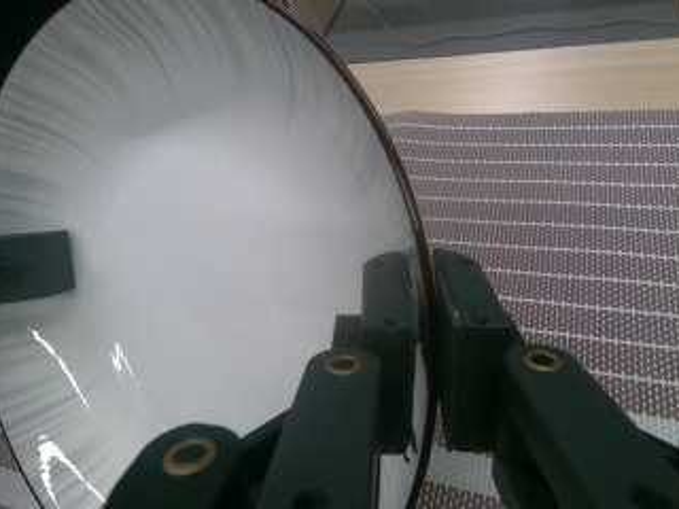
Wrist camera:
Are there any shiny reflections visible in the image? Yes, bright streaks of reflected light show at the lower left.
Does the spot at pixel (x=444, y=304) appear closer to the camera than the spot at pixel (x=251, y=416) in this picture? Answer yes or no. Yes.
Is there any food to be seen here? No, there's no food.
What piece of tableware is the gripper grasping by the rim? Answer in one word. Plate
